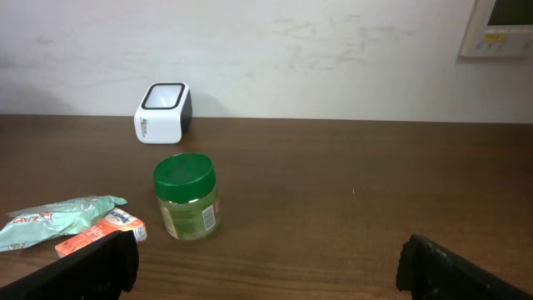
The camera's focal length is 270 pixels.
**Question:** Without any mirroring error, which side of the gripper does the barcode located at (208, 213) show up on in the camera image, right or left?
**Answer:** left

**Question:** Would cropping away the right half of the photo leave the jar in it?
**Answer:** yes

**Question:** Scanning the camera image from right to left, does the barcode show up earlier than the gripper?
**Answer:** no

